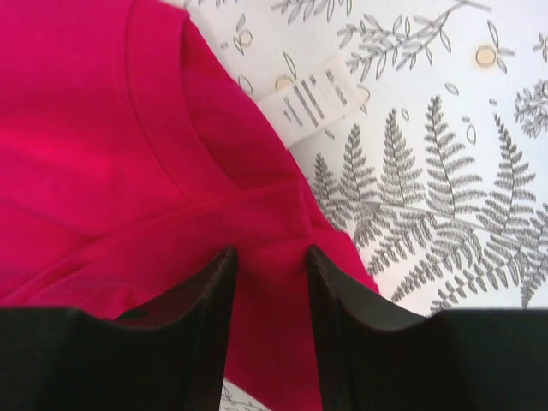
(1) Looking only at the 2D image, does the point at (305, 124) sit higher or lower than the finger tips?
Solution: Higher
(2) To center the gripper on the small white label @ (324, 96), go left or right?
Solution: Right
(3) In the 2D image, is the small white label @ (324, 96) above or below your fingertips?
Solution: Above
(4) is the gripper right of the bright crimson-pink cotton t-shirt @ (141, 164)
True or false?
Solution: True
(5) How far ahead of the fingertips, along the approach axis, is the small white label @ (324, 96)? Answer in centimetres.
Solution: 5 centimetres
